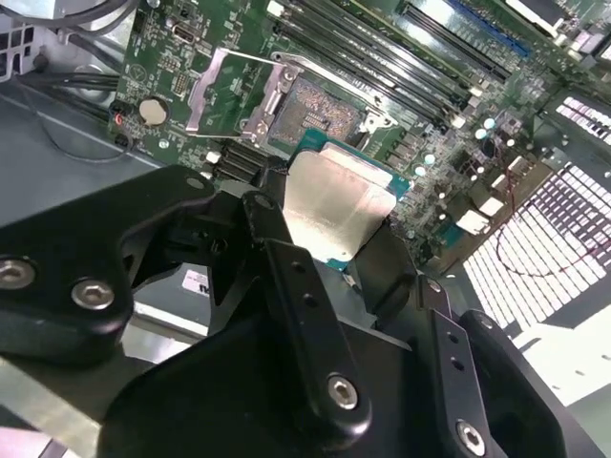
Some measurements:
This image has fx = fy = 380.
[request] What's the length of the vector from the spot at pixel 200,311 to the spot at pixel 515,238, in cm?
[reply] Approximately 23.1 cm.
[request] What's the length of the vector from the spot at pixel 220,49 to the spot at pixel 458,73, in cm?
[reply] Approximately 16.2 cm.
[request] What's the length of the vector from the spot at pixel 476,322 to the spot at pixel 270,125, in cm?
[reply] Approximately 22.1 cm.
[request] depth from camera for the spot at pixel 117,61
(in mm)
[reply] Approximately 283 mm.
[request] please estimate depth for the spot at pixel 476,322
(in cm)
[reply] Approximately 10.9 cm.
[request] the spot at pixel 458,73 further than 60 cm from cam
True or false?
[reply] False.
